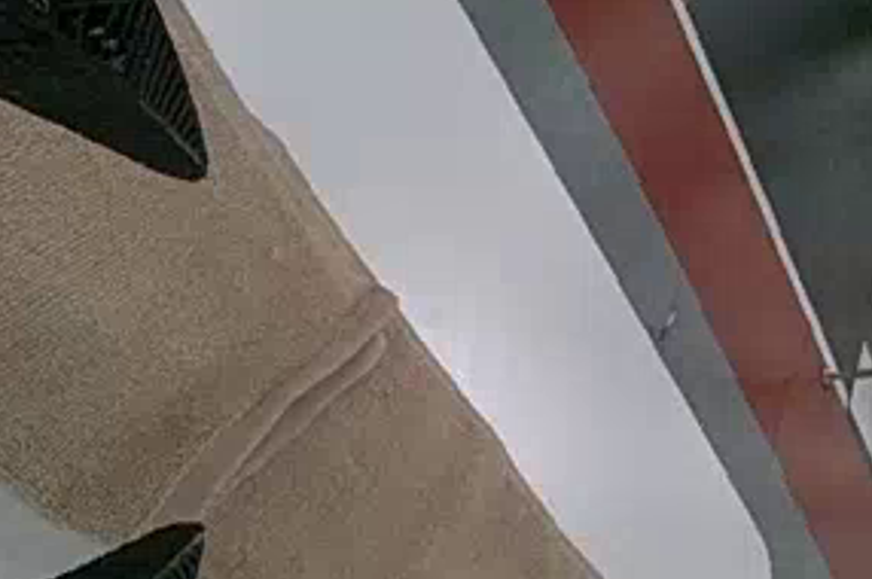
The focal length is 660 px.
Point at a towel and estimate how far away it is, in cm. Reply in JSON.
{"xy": [181, 367], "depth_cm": 26.4}
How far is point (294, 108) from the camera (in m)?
0.332
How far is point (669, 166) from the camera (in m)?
2.318
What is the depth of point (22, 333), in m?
0.230
